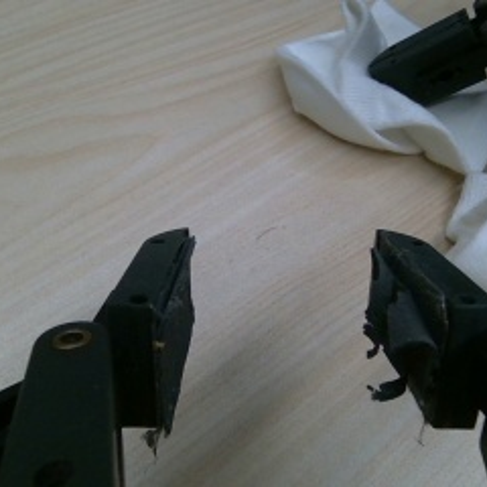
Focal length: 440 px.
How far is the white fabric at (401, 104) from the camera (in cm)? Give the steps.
Physical size ≈ 8.6 cm
Opposite edges: (317, 37), (482, 169)
Size in pixels = sqrt((482 - 317)^2 + (169 - 37)^2) = 211 px
Depth = focal length * physical size / size in pixels = 440 * 8.6 / 211 = 17.9 cm
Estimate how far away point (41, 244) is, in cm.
13.9
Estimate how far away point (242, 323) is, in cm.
13.3
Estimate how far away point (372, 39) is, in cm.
18.4
